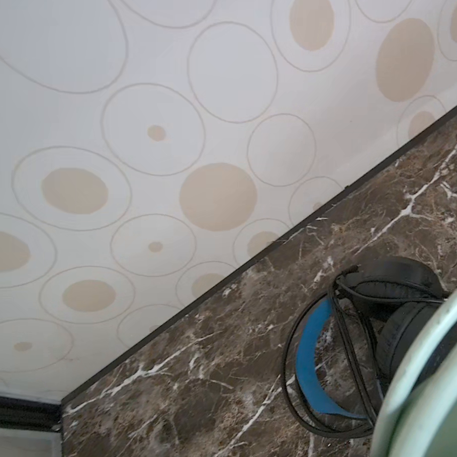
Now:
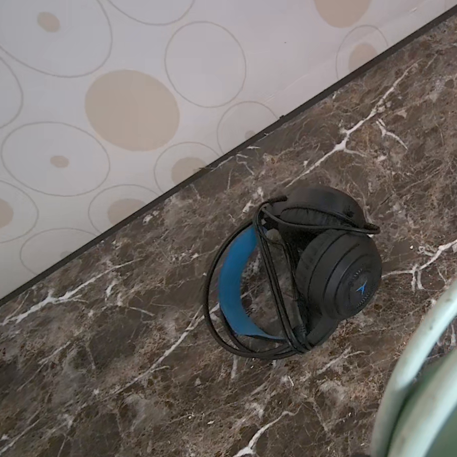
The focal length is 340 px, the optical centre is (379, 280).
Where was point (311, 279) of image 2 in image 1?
[393, 356]
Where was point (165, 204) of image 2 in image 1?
[242, 278]
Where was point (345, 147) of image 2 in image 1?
[411, 212]
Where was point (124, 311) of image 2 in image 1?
[205, 384]
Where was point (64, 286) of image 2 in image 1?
[153, 360]
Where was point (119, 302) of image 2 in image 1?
[200, 375]
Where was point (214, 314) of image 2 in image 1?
[290, 387]
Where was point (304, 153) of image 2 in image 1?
[370, 220]
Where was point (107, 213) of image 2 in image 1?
[191, 288]
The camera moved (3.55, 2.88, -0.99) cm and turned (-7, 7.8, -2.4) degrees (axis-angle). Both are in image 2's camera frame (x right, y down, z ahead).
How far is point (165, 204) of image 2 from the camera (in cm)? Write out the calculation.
Match in image 1: (242, 278)
Lens distortion: small, but non-square pixels can throw off triangulation
Estimated depth: about 51.4 cm
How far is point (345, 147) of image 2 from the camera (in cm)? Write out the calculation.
Match in image 1: (411, 212)
Lens distortion: small, but non-square pixels can throw off triangulation
Estimated depth: about 50.3 cm
